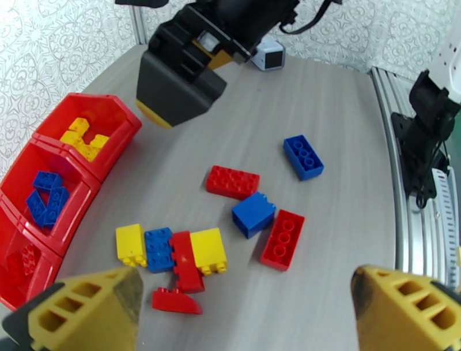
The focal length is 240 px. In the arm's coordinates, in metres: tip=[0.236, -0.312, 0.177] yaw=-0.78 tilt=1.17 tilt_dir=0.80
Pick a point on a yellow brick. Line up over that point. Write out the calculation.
Yellow brick: at (207, 243)
Where the gripper would land: (245, 315)
Error right in the image ≈ -0.040 m
Error up in the image ≈ 0.073 m
Image right, in the arm's axes = (cos(yaw), sin(yaw)) = (cos(-0.78), sin(-0.78)) = (0.711, -0.703)
Image up, in the arm's axes = (-sin(yaw), cos(yaw)) = (0.703, 0.711)
Move = error right × image right + error up × image up = -0.040 × (0.711, -0.703) + 0.073 × (0.703, 0.711) = (0.023, 0.080) m
Target = tip + move = (0.236, -0.312) + (0.023, 0.080) = (0.259, -0.232) m
Length of the move = √(0.023² + 0.080²) = 0.083 m
Lined up already (within 0.02 m)? 0.083 ≥ 0.02, so no
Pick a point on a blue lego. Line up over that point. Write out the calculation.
Blue lego: at (253, 213)
Where the gripper would land: (245, 315)
Error right in the image ≈ 0.010 m
Error up in the image ≈ 0.108 m
Image right, in the arm's axes = (cos(yaw), sin(yaw)) = (cos(-0.78), sin(-0.78)) = (0.711, -0.703)
Image up, in the arm's axes = (-sin(yaw), cos(yaw)) = (0.703, 0.711)
Move = error right × image right + error up × image up = 0.010 × (0.711, -0.703) + 0.108 × (0.703, 0.711) = (0.083, 0.070) m
Target = tip + move = (0.236, -0.312) + (0.083, 0.070) = (0.319, -0.242) m
Length of the move = √(0.083² + 0.070²) = 0.109 m
Lined up already (within 0.02 m)? 0.109 ≥ 0.02, so no
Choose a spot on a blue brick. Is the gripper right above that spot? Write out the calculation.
Blue brick: at (308, 166)
Where the gripper would land: (245, 315)
Error right in the image ≈ 0.084 m
Error up in the image ≈ 0.181 m
Image right, in the arm's axes = (cos(yaw), sin(yaw)) = (cos(-0.78), sin(-0.78)) = (0.711, -0.703)
Image up, in the arm's axes = (-sin(yaw), cos(yaw)) = (0.703, 0.711)
Move = error right × image right + error up × image up = 0.084 × (0.711, -0.703) + 0.181 × (0.703, 0.711) = (0.187, 0.070) m
Target = tip + move = (0.236, -0.312) + (0.187, 0.070) = (0.423, -0.242) m
Length of the move = √(0.187² + 0.070²) = 0.200 m
Lined up (within 0.02 m)? 0.200 ≥ 0.02, so no
